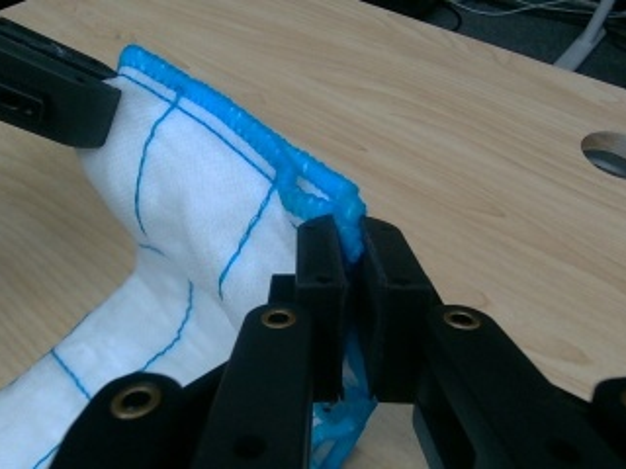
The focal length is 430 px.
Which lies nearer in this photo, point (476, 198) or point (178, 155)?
point (178, 155)

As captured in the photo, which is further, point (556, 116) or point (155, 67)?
point (556, 116)

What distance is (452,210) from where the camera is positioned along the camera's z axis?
26.3 cm

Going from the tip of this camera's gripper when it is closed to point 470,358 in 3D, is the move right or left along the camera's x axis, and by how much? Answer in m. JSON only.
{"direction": "right", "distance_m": 0.017}

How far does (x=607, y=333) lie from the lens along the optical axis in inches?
8.40

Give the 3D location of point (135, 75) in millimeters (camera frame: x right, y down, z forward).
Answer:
(-55, -49, 129)

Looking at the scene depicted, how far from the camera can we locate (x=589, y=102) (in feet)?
1.096

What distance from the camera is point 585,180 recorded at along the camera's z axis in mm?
280

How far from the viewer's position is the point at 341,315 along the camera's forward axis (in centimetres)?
7.4

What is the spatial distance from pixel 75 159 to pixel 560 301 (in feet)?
1.023

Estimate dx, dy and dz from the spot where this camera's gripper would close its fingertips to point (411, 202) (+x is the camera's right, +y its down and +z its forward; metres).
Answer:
(0.055, -0.027, 0.154)

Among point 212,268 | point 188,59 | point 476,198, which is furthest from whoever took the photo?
point 188,59

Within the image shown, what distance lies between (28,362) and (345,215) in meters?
0.188

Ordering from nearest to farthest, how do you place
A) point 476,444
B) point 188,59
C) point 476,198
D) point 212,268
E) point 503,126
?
1. point 476,444
2. point 212,268
3. point 476,198
4. point 503,126
5. point 188,59

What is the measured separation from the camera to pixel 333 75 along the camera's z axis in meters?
0.353

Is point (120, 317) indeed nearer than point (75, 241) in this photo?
Yes

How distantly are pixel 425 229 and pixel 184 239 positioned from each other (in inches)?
6.58

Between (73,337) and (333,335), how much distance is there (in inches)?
7.13

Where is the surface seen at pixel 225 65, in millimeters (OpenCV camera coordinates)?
(-75, -145, 361)

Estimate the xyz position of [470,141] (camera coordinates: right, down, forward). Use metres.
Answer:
(0.111, -0.066, 0.303)

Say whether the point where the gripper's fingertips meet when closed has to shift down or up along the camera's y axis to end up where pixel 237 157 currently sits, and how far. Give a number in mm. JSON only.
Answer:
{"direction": "up", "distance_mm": 27}

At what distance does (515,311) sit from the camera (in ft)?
0.722

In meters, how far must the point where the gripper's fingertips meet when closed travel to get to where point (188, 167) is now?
0.048

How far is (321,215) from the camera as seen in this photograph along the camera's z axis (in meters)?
0.100

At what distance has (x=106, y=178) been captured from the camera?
0.135 metres

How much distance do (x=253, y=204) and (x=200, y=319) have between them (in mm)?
116

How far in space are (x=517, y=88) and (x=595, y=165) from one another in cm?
9.3
